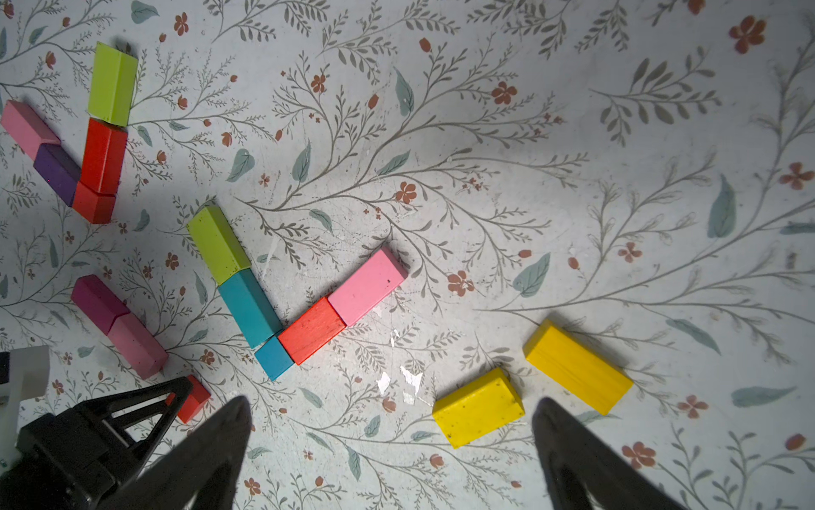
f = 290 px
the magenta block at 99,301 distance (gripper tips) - 36.7 centimetres.
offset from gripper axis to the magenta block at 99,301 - Left: 30.8 centimetres, down: 9.0 centimetres.
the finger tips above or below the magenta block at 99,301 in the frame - Below.
